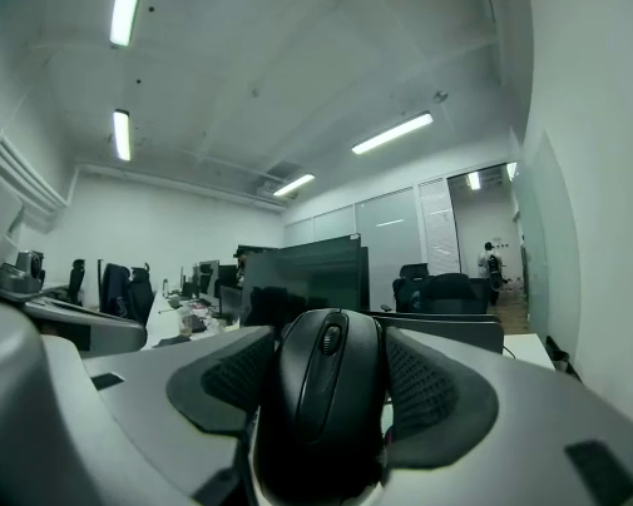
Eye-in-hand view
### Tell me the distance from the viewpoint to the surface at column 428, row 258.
around 9.3 ft

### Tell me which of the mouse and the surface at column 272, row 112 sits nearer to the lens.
the mouse

